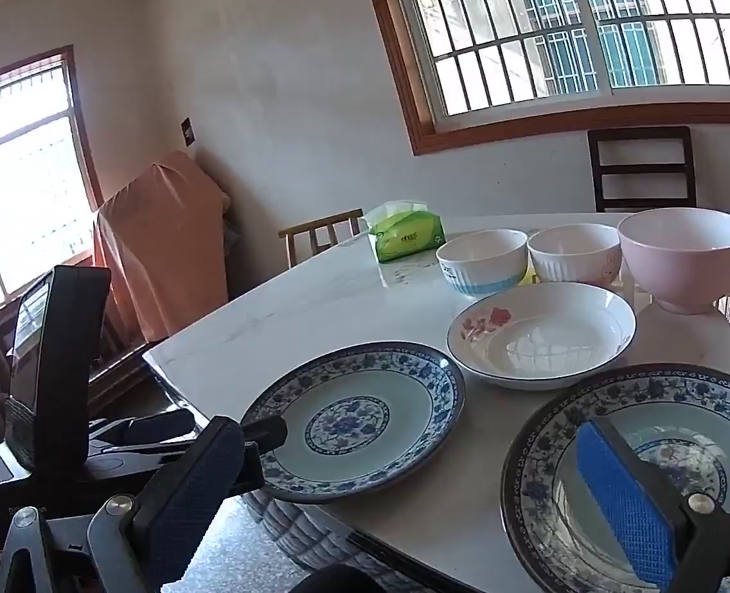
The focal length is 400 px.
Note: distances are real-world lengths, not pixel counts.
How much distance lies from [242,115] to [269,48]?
0.453 metres

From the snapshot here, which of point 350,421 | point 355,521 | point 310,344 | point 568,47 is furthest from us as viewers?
point 568,47

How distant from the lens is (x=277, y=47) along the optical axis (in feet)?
5.428

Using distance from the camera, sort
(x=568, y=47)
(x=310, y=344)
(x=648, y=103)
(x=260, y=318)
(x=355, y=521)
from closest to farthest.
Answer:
1. (x=355, y=521)
2. (x=310, y=344)
3. (x=260, y=318)
4. (x=648, y=103)
5. (x=568, y=47)

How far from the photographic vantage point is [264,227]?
2.305m

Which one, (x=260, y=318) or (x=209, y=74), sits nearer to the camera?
(x=260, y=318)

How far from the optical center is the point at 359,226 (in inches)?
68.85

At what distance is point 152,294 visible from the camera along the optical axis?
2072 mm

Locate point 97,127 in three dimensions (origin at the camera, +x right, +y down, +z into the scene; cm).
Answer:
(-208.0, -127.8, 231.7)

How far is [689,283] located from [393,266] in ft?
1.505

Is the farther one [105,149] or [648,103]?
[105,149]

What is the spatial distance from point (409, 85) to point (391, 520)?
146.0 centimetres

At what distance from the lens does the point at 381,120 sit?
1.486 metres

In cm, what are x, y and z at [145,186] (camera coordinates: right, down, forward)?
(-142.5, -70.0, 219.8)

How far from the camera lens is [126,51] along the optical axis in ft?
7.573

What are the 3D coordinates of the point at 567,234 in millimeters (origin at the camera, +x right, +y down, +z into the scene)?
(221, -70, 391)

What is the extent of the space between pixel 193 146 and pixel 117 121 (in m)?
0.766

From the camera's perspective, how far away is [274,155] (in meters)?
1.993

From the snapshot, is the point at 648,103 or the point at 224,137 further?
the point at 224,137

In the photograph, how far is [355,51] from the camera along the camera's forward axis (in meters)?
1.410

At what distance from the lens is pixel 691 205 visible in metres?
0.829

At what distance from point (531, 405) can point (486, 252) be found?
9.62 inches

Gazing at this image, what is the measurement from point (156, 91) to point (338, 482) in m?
3.397
